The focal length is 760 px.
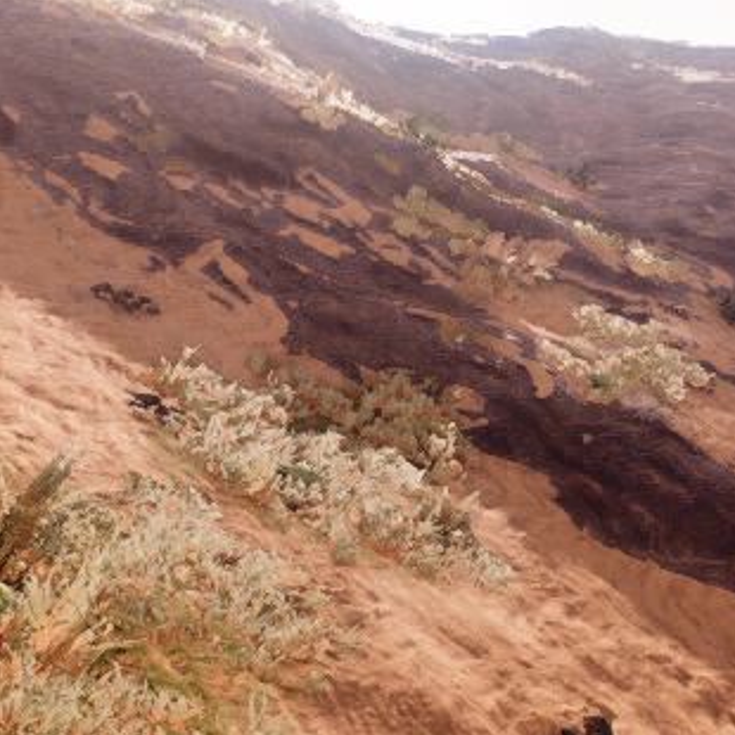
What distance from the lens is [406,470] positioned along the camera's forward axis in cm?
601

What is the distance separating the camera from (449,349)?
8460 millimetres

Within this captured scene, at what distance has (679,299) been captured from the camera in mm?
12164

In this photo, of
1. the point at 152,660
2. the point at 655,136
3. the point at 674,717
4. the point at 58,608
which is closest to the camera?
the point at 58,608

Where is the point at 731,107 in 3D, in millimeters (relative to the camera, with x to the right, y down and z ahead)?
(11689, -8281, 24604)

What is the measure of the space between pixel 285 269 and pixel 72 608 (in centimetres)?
702

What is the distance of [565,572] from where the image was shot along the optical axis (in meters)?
5.71

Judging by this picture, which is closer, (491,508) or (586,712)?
(586,712)

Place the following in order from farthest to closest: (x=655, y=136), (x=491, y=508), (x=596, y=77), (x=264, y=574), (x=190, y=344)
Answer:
(x=596, y=77)
(x=655, y=136)
(x=190, y=344)
(x=491, y=508)
(x=264, y=574)

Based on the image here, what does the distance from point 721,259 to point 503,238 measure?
218 inches

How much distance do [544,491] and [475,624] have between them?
286 cm

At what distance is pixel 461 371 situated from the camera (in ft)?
26.9

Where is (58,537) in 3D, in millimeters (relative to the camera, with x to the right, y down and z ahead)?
(-1212, 670, 2961)

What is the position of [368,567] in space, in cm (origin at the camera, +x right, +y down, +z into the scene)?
(1, 119, 442)

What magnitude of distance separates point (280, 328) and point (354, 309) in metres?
1.04

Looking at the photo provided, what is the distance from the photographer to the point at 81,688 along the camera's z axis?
240cm

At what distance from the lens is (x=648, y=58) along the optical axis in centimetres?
3415

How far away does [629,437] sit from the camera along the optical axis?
24.7 feet

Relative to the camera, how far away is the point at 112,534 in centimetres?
332

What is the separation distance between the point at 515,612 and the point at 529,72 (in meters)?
25.7

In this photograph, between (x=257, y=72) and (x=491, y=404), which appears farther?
(x=257, y=72)

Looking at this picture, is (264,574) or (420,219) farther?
(420,219)

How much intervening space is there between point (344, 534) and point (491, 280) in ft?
21.4
